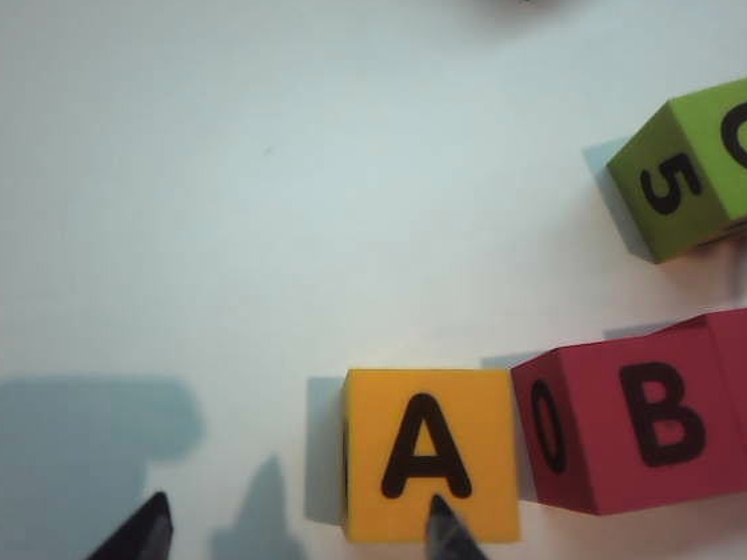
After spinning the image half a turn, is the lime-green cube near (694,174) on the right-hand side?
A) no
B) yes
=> A) no
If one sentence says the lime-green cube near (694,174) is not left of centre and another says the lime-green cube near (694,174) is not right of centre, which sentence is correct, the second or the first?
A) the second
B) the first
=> B) the first
